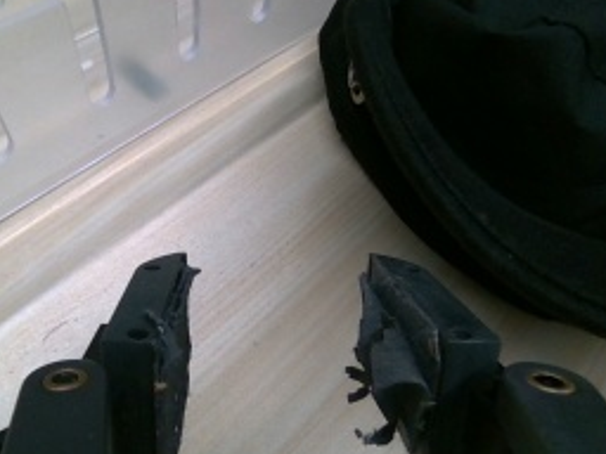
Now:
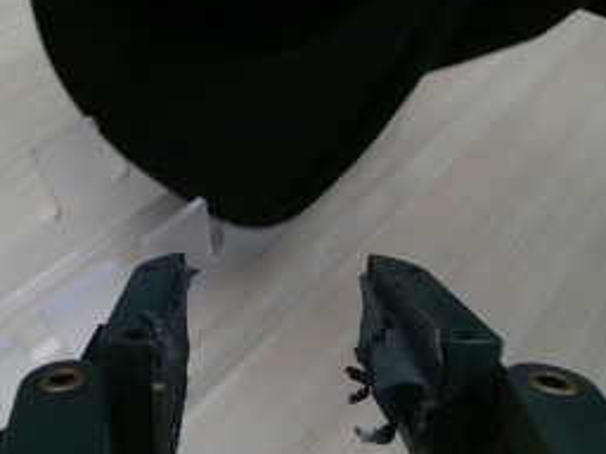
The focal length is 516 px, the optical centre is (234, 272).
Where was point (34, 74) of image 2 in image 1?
out of view
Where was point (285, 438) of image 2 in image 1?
[250, 258]
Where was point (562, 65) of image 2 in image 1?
out of view
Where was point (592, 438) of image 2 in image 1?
on the gripper
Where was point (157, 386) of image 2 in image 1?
on the gripper
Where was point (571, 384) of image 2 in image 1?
on the gripper
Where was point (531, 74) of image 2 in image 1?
out of view
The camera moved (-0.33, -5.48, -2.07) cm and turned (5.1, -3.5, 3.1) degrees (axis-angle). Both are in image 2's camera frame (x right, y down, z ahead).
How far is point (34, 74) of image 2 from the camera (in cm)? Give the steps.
In image 1: out of view, so can't triangulate
Estimated depth ≈ 33.7 cm
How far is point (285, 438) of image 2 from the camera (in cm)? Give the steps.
In image 1: (250, 258)
Lens distortion: small
With the camera's turn undone = (250, 258) rotated by (-5.1, 3.5, -3.1) degrees = (282, 302)
Parallax in y = 302 - 438 = -136 px
Pixels from centre = 302 - 272 = 30 px
Depth = (focal length * move down - pixels from centre * move ahead) / parallax = (516 * (-5.48) - 30 * (-2.07)) / (-136) = (-2827.68 - (-62.1)) / (-136) = -2765.58 / (-136) = 20.3 cm
